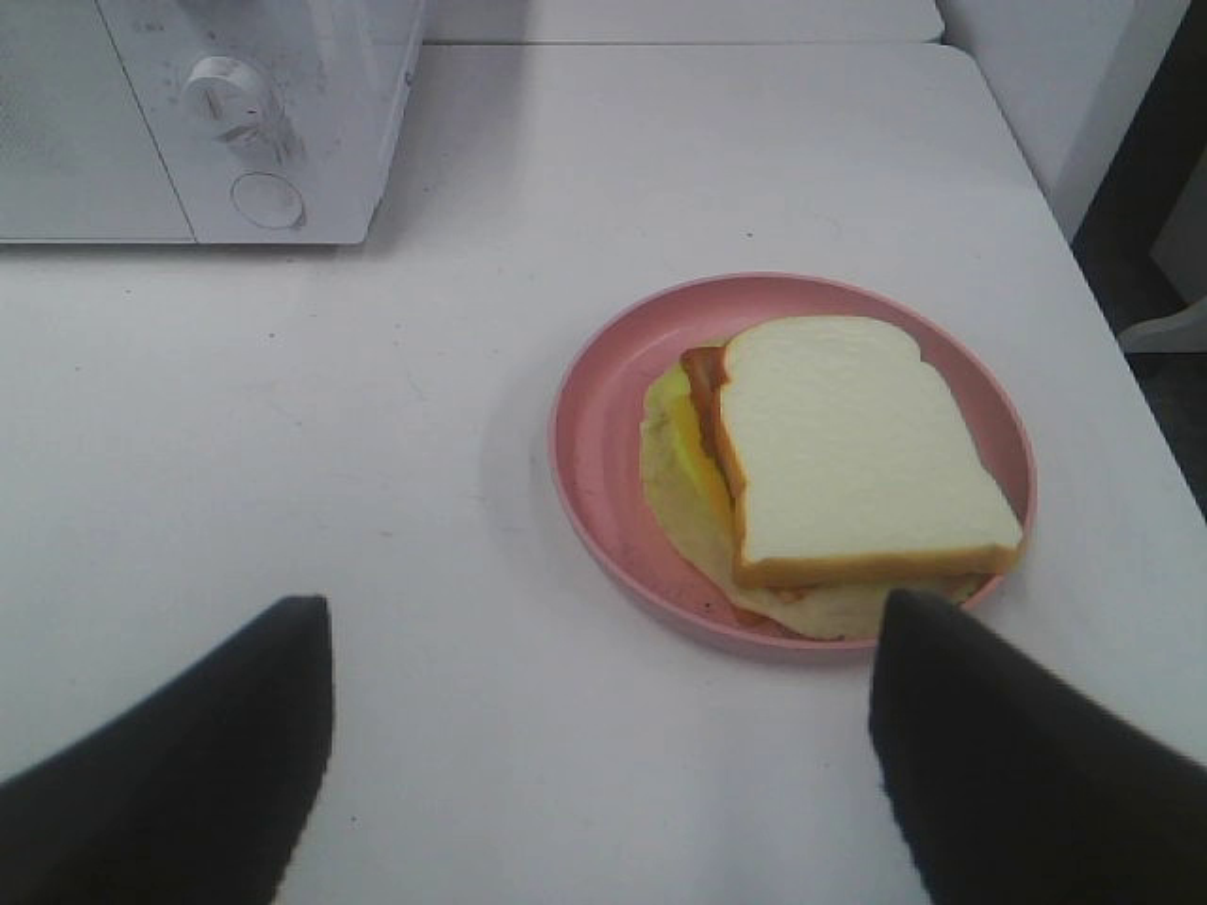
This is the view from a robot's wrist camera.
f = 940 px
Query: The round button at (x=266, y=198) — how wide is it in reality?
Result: ~3.7 centimeters
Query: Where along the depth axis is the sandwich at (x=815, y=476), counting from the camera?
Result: ~37.8 centimeters
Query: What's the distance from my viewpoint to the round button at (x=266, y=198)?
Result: ~49.8 centimeters
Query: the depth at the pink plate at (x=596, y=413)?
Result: ~44.7 centimeters
